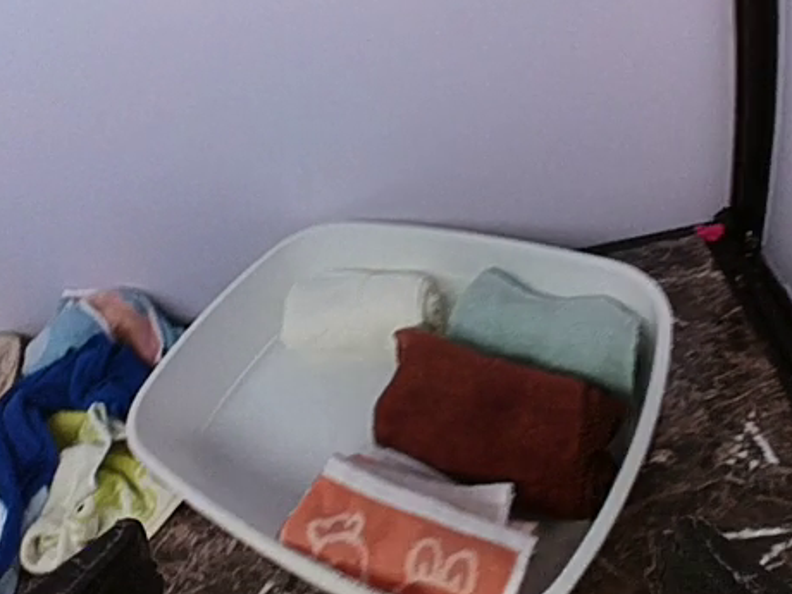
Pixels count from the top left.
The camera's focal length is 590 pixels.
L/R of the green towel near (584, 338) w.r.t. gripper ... Right
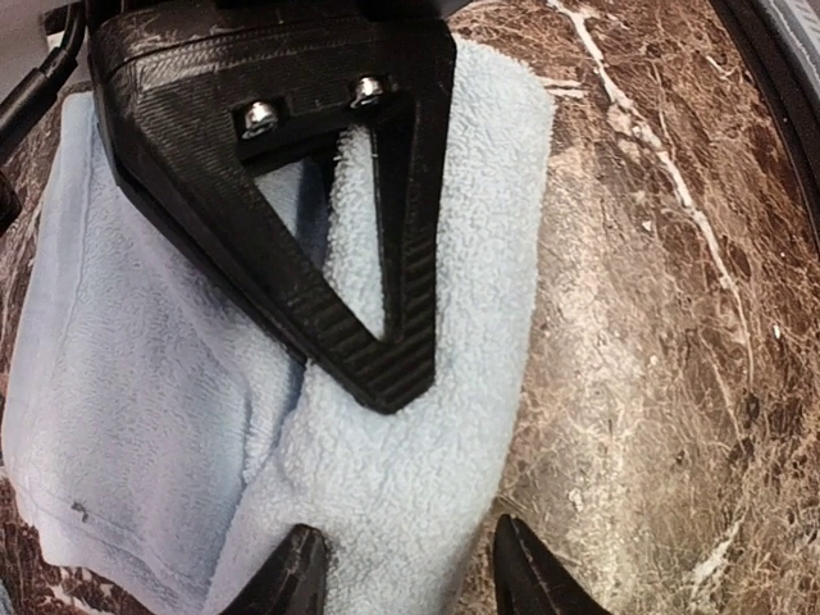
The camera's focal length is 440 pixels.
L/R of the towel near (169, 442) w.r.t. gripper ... Left
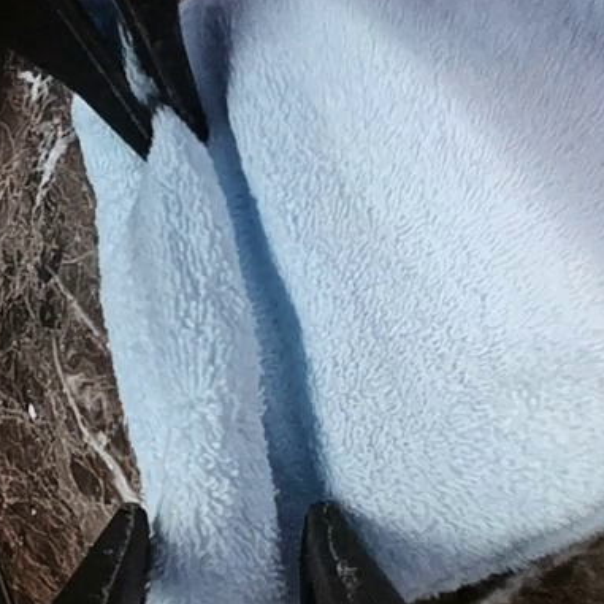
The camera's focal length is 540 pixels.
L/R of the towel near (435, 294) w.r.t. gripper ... Right
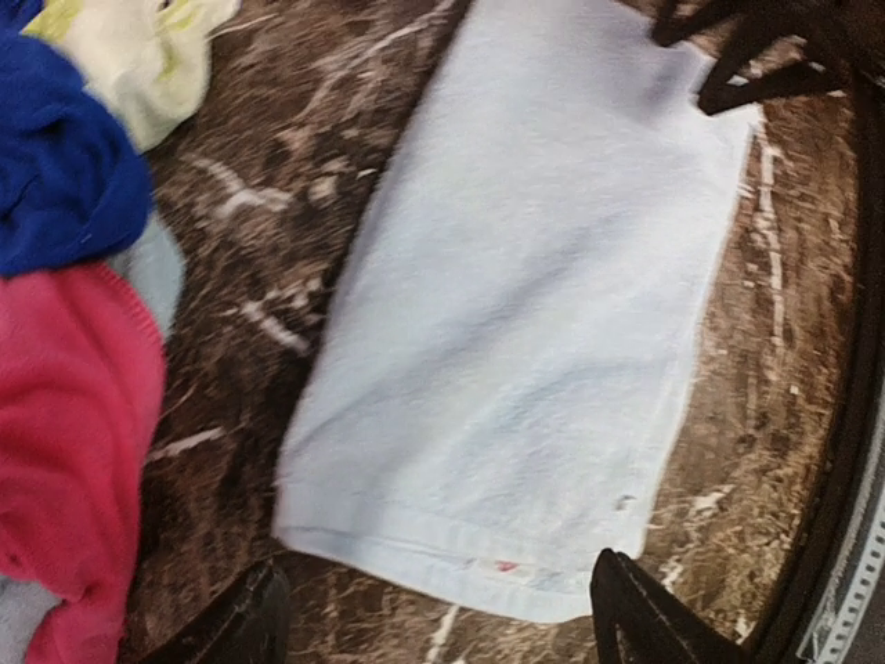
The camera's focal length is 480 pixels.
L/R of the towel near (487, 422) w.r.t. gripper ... Right
